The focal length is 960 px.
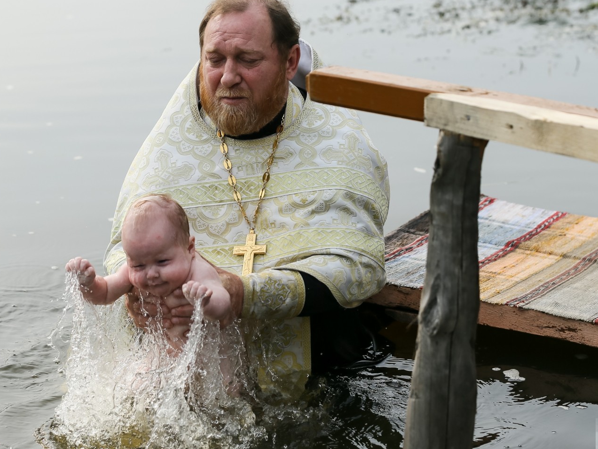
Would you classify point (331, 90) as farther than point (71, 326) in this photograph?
No

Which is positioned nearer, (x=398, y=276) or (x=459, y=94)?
(x=459, y=94)

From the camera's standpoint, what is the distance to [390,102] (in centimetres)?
335

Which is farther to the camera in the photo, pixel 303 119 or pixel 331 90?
pixel 303 119

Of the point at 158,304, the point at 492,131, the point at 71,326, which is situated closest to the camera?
the point at 492,131

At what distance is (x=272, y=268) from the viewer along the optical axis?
4.50 meters

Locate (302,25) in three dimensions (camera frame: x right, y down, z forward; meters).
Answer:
(0.05, -2.78, 13.52)

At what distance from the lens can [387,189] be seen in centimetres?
517

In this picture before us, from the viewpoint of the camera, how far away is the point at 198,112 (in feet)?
16.5

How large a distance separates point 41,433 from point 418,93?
2.62m

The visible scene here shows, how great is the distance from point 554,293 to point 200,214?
203 centimetres

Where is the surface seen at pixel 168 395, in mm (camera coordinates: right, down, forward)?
(-580, 760, 4281)

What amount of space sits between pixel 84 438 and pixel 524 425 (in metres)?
2.13

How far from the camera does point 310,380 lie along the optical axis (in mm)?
4919

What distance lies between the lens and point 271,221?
15.7 feet

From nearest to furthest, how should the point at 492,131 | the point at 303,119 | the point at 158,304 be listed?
1. the point at 492,131
2. the point at 158,304
3. the point at 303,119

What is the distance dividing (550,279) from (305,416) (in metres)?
1.83

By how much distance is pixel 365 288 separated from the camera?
4.63 m

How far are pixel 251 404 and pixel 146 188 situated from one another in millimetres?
1225

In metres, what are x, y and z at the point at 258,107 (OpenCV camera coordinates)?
(-0.20, -0.58, 4.79)

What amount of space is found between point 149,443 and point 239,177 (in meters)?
1.38

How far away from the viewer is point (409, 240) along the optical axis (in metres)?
6.40

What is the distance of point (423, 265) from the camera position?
5883 mm
